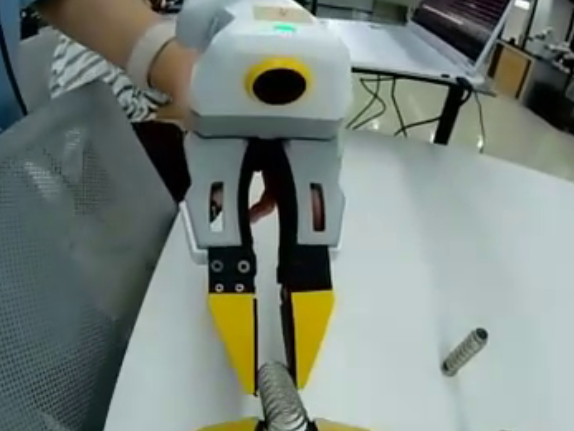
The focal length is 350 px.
Prompt: Point column 467, row 179 farther than point column 455, row 240 by, in centimetres?
Response: 11.7

Prompt: Tell me the distance between point column 424, row 230 and point column 455, row 240. Measure in centimetres.
Response: 4.1

Prompt: What distance is point column 450, row 195 from the camera at, in centimetres?
Response: 45.2

Prompt: Please tell me the depth of point column 136, row 413 as seen from the camera. Measure in centimetres.
Response: 20.5

